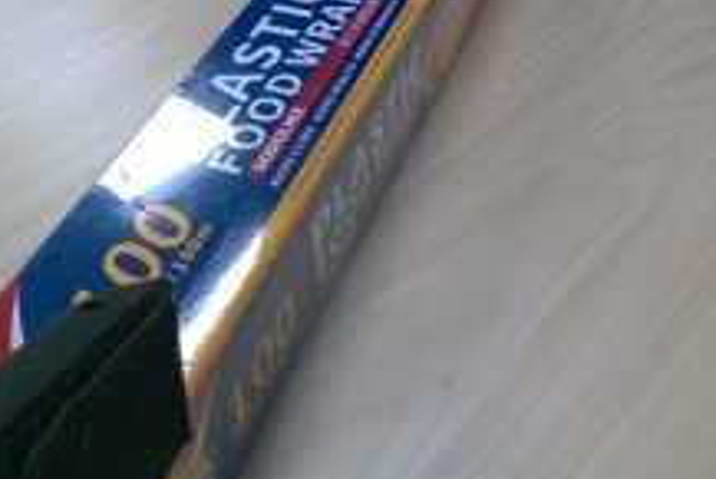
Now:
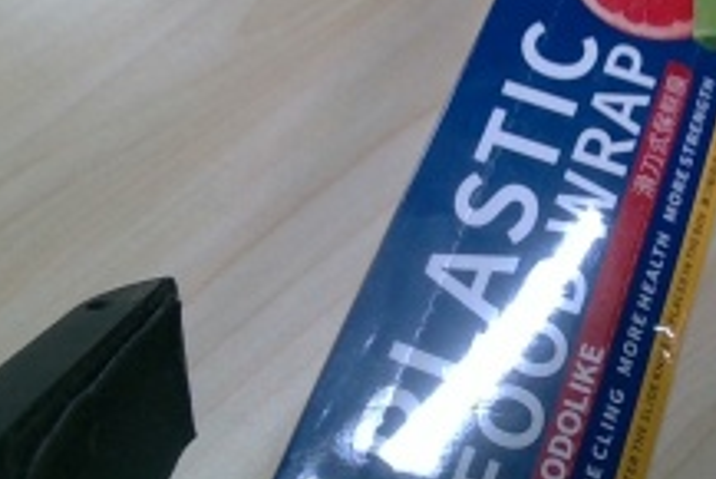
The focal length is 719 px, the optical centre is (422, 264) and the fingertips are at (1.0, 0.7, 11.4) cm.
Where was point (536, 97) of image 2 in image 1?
[290, 10]
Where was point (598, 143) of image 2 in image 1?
[321, 27]
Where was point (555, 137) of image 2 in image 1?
[297, 25]
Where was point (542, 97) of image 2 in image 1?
[294, 10]
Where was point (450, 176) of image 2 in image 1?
[233, 44]
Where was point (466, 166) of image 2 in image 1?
[244, 39]
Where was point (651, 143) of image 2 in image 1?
[352, 26]
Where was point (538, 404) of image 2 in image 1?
[262, 130]
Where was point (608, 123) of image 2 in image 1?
[329, 19]
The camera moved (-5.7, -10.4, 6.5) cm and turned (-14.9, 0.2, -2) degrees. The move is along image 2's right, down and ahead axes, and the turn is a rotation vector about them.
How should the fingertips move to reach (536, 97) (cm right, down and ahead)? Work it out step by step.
Same point in image 1: (290, 10)
Lens distortion: small
Without the rotation = (290, 10) rotated by (14.9, -0.2, 2) degrees = (282, -233)
Shift in y = -233 - 97 = -330 px
Pixels from centre = -233 - 264 = -497 px
Depth = (focal length * move down - pixels from centre * move ahead) / shift = (719 * (-10.4) - (-497) * 6.5) / (-330) = (-7477.6 - (-3230.5)) / (-330) = -4247.1 / (-330) = 12.9 cm
Right of the camera = (x - centre x) * depth / focal length = (536 - 422) * 12.9 / 719 = 2.0 cm
Down from the camera = (y - centre y) * depth / focal length = (97 - 264) * 12.9 / 719 = -3.0 cm
From the fingertips = (right, down, depth) - fingertips = (2.0, -3.0, 12.9) - (1.0, 0.7, 11.4) = (1.0, -3.7, 1.5) cm
Between the fingers? no
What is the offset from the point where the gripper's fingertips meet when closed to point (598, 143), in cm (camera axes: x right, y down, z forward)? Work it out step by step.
Same point in image 1: (321, 27)
Lens distortion: small
Without the rotation = (321, 27) rotated by (14.9, -0.2, 2) degrees = (318, -210)
Shift in y = -210 - 143 = -353 px
Pixels from centre = -210 - 264 = -474 px
Depth = (focal length * move down - pixels from centre * move ahead) / shift = (719 * (-10.4) - (-474) * 6.5) / (-353) = (-7477.6 - (-3081)) / (-353) = -4396.6 / (-353) = 12.5 cm
Right of the camera = (x - centre x) * depth / focal length = (598 - 422) * 12.5 / 719 = 3.1 cm
Down from the camera = (y - centre y) * depth / focal length = (143 - 264) * 12.5 / 719 = -2.1 cm
From the fingertips = (right, down, depth) - fingertips = (3.1, -2.1, 12.5) - (1.0, 0.7, 11.4) = (2.1, -2.8, 1.1) cm
Between the fingers? no
